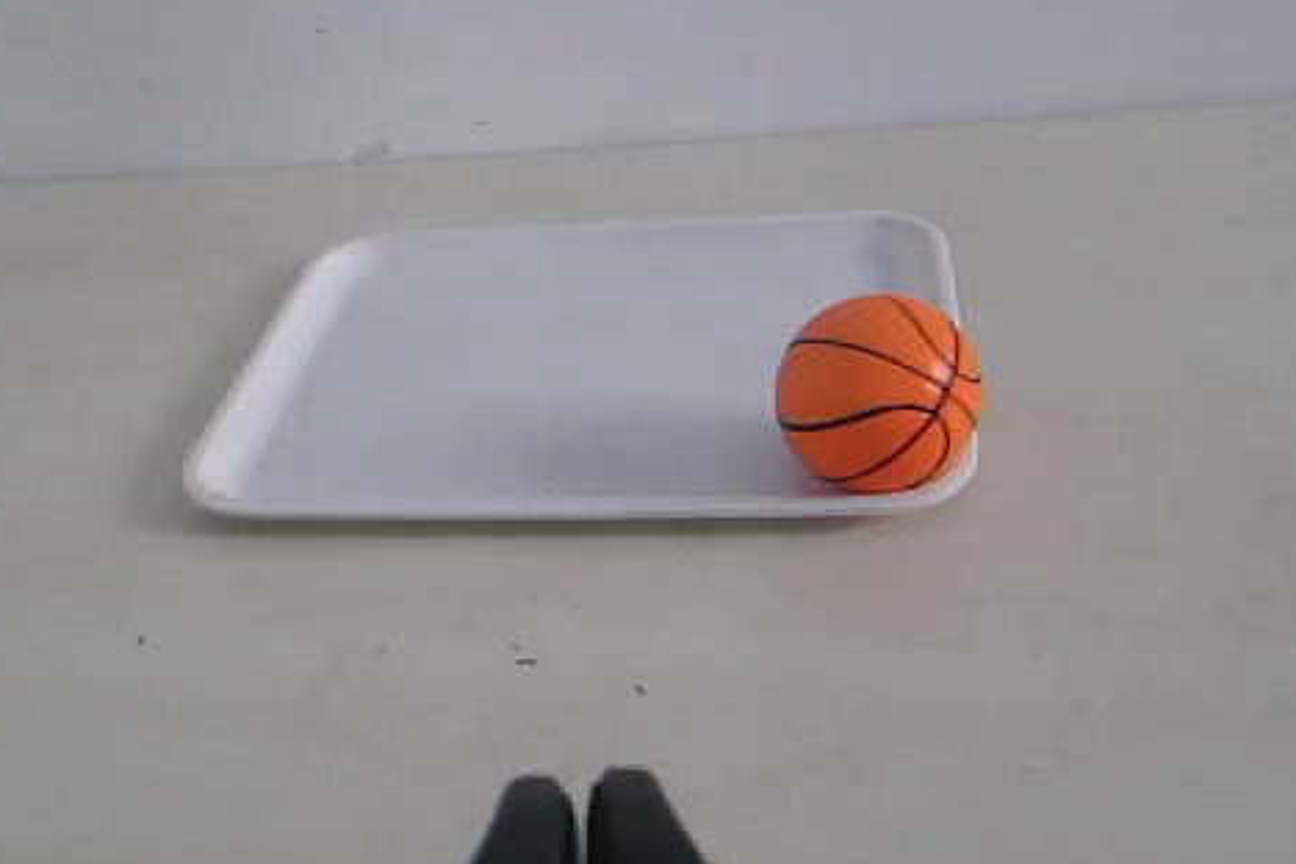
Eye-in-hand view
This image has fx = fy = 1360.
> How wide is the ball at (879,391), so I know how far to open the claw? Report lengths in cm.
5.8 cm
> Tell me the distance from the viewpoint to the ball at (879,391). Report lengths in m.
0.382 m
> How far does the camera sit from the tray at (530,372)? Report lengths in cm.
50.3 cm
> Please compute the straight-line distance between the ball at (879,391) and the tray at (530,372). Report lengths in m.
0.159 m
